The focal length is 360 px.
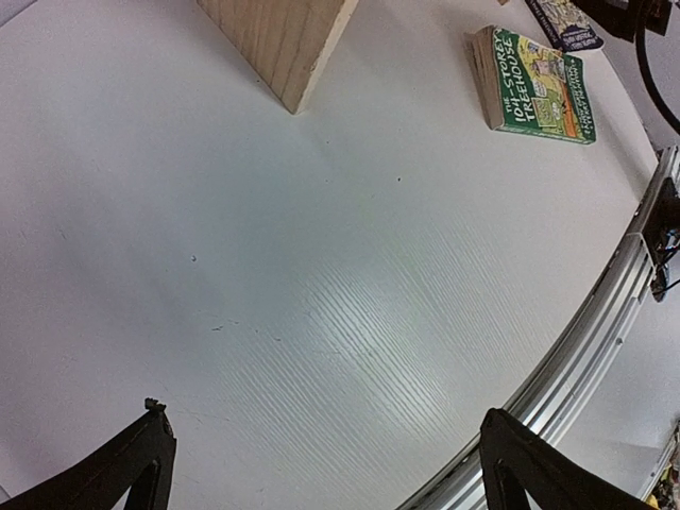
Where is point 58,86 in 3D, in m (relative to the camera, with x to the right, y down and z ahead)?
(-0.267, -0.160, 0.261)

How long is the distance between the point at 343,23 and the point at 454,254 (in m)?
0.245

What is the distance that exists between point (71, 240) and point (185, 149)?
0.131 metres

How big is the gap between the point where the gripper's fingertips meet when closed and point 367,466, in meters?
0.278

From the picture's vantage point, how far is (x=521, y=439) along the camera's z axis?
0.237ft

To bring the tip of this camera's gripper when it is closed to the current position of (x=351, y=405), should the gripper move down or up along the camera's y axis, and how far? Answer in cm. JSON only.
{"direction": "down", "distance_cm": 9.2}

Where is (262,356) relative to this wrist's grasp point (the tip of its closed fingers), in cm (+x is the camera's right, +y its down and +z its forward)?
(-5.8, 3.9, 20.6)

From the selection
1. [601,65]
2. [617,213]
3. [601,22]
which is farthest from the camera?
[601,65]

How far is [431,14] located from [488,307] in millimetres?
358

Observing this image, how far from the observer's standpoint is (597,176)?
43.3cm

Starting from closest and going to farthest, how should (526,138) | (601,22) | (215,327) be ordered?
1. (601,22)
2. (215,327)
3. (526,138)

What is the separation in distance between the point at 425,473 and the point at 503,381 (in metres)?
0.134

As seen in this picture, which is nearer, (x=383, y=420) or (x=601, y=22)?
(x=601, y=22)

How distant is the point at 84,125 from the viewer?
0.268m

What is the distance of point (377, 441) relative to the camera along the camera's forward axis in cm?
32.0

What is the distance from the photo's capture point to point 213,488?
0.906 ft

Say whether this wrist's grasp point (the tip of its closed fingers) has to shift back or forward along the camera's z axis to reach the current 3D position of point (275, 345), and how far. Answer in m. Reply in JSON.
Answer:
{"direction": "forward", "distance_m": 0.209}

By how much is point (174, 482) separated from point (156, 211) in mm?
250

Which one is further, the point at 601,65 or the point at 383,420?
the point at 601,65

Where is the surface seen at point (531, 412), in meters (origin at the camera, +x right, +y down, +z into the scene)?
(0.243, 0.197, 0.359)

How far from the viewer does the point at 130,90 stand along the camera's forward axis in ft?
0.923

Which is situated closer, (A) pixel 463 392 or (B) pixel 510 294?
(A) pixel 463 392

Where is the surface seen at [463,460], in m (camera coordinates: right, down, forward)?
(0.151, 0.240, 0.344)

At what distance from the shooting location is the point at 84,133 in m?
0.268

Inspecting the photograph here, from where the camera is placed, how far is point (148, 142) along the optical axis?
0.933ft

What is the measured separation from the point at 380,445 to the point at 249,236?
0.780 feet

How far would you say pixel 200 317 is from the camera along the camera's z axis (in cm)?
28.8
